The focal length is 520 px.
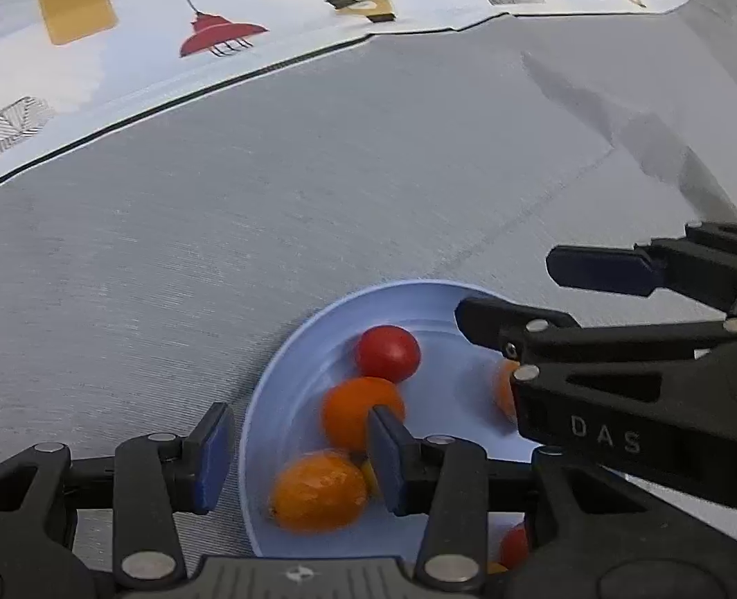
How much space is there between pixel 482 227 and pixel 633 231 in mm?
147

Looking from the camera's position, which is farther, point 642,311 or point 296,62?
point 296,62

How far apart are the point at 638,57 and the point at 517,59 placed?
272 millimetres

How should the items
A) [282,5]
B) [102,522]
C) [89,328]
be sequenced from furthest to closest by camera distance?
[282,5] > [89,328] > [102,522]

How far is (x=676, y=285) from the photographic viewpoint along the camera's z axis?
0.574 feet

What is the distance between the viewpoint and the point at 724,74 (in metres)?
0.671

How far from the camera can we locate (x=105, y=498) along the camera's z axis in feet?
0.277

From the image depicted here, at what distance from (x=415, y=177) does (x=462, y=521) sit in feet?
0.962

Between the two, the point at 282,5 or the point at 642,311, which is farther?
the point at 282,5

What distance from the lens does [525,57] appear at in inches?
17.82

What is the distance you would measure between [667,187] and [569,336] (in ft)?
1.245

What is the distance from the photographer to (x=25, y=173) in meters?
0.271

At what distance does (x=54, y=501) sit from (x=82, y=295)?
8.20 inches

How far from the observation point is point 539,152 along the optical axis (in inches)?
15.48

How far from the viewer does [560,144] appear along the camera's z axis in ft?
1.330

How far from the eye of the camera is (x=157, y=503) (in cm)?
7.4

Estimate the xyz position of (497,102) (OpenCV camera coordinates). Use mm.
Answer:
(115, -167, 412)

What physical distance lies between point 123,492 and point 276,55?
377 millimetres

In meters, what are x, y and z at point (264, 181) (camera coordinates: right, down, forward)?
(-0.064, -0.074, 0.312)

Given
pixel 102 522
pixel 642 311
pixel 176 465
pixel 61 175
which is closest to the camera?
pixel 176 465

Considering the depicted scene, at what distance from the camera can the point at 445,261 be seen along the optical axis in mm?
314

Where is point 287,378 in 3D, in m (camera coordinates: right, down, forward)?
(-0.037, 0.037, 0.235)

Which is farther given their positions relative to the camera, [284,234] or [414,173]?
[414,173]
